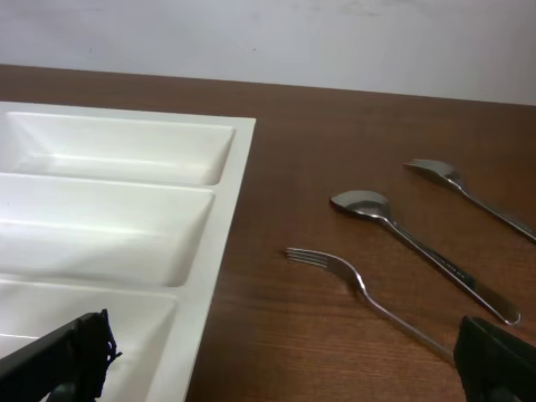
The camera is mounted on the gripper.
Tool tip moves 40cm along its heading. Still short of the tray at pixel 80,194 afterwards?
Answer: no
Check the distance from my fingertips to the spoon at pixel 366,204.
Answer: ~27.4cm
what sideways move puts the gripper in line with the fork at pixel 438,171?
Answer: right by 17.2cm
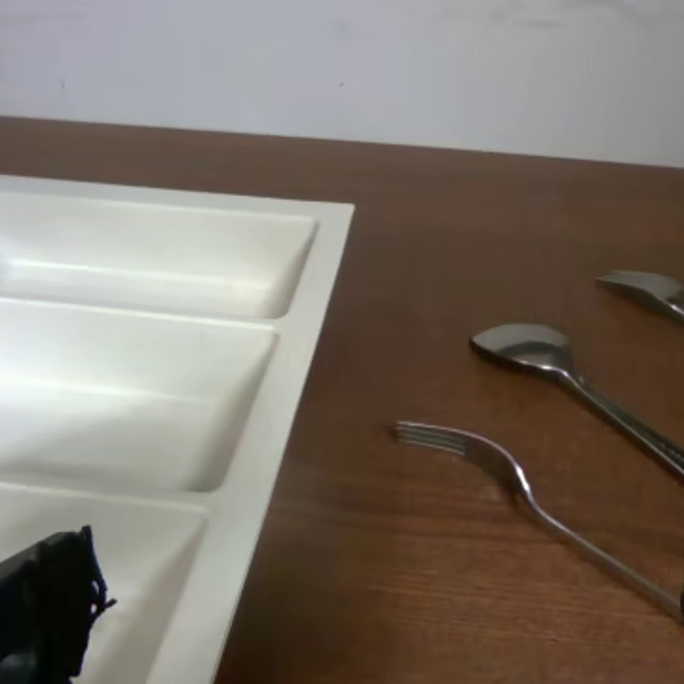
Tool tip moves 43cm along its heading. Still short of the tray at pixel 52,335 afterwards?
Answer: no
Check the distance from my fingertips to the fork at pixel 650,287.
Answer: ~36.0cm
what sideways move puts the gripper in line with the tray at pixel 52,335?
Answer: left by 16.9cm
